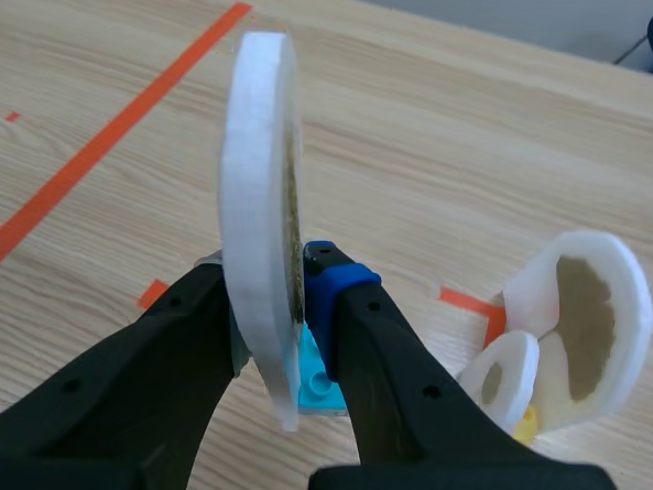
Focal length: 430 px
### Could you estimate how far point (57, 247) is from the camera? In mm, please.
279

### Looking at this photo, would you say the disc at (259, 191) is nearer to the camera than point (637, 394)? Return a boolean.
true

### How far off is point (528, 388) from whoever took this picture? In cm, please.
16.4

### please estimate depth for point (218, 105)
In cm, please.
36.1

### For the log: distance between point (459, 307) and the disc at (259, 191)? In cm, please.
22.5

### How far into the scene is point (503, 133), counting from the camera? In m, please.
0.358

